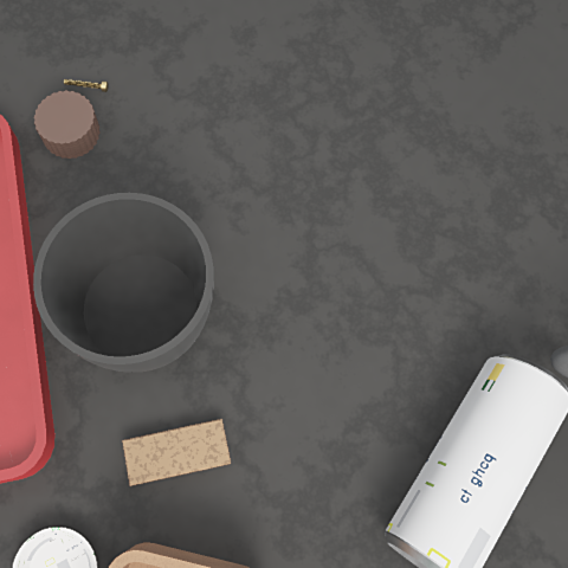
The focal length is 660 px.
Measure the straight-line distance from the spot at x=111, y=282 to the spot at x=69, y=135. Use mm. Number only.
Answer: 109
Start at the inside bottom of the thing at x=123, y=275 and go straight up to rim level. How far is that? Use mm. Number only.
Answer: 74
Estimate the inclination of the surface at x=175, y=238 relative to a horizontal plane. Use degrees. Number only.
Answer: 84
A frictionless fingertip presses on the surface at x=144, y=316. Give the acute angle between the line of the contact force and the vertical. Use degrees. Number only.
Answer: 0
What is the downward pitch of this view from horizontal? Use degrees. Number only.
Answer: 72
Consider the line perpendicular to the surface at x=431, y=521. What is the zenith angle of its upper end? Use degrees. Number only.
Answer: 32
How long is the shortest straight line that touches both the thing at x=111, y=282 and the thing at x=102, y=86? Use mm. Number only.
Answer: 127
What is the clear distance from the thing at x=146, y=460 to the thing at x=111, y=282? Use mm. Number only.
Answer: 39
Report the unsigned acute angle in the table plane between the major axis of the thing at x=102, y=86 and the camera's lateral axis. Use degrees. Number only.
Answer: 7
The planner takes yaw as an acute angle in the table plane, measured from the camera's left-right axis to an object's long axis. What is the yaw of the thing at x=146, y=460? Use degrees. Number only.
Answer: 14
